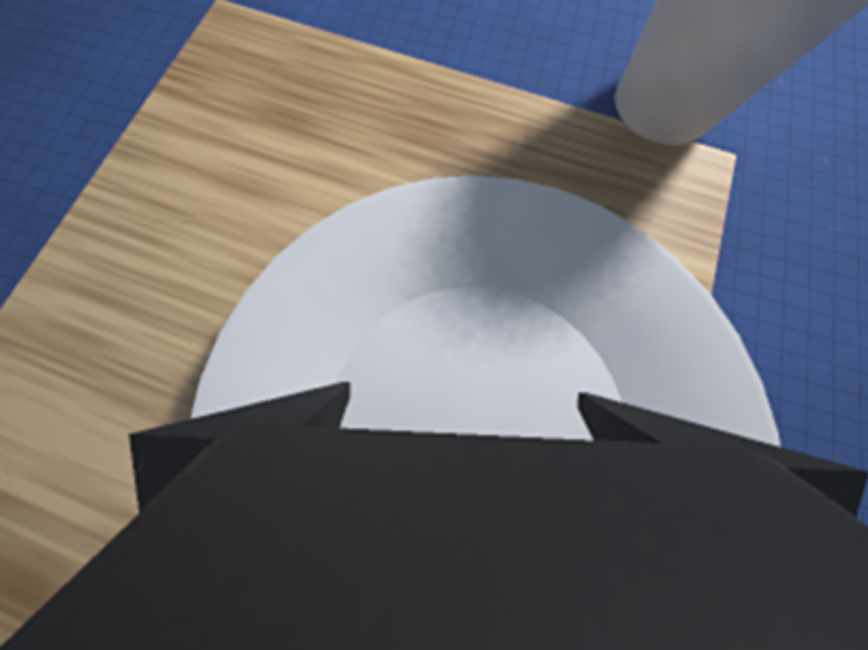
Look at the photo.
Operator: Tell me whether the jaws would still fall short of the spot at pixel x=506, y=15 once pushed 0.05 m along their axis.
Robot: yes
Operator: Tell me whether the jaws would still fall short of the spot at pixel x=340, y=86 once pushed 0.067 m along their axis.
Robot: yes
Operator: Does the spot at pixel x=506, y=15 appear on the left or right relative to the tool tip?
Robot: right
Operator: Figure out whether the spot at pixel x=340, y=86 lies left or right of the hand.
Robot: left
